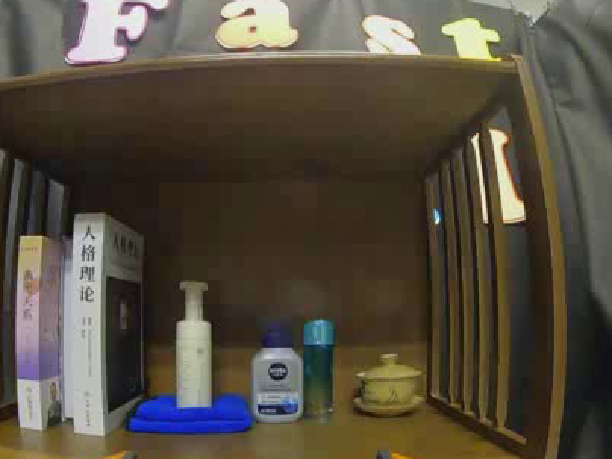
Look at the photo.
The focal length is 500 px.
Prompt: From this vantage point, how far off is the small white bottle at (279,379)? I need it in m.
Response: 0.545

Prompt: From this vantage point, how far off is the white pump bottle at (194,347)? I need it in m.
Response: 0.555

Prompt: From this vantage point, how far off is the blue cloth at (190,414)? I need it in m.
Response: 0.484

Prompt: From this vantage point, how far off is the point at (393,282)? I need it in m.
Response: 0.686

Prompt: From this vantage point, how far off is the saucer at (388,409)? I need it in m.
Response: 0.552

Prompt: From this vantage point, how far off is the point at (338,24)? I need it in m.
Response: 1.385

